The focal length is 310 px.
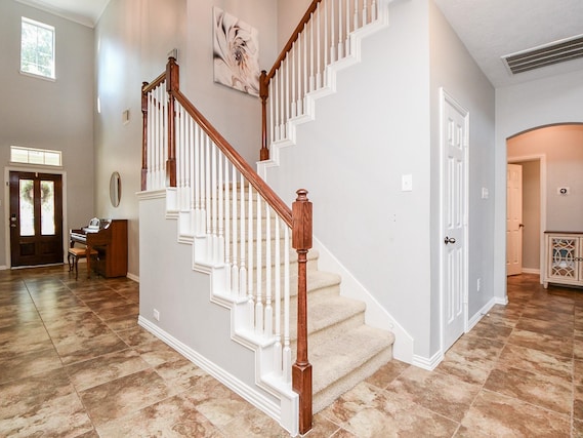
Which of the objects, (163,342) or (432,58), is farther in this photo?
(163,342)

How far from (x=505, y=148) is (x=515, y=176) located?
2.13 metres

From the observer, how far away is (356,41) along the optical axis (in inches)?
107

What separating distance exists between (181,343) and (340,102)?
2564 mm

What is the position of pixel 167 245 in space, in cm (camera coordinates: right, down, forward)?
(-112, 24, 290)

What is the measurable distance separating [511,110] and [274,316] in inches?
155

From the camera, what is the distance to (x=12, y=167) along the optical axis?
7.00 metres

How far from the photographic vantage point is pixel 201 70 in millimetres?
4161

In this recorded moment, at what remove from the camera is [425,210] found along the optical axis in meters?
2.31

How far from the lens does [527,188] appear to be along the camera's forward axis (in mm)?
5961

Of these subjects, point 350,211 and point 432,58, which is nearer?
point 432,58

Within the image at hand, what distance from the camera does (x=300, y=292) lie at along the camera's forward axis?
1.73 metres

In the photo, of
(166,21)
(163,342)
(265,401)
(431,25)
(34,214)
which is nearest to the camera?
(265,401)

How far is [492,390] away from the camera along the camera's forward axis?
2018 mm

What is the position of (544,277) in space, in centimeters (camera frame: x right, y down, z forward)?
(407, 94, 483)

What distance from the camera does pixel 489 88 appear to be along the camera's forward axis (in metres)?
3.74

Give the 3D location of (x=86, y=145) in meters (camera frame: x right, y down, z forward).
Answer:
(-4.99, -1.81, 7.88)

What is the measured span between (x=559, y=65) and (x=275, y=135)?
3235mm

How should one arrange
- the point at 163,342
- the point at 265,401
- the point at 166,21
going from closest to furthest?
the point at 265,401, the point at 163,342, the point at 166,21

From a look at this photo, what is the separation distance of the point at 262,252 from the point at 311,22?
8.16 feet

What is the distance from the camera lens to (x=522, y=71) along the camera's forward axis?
3470 millimetres

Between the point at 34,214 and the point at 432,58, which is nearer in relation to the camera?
the point at 432,58

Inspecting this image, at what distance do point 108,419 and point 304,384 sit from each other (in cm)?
117
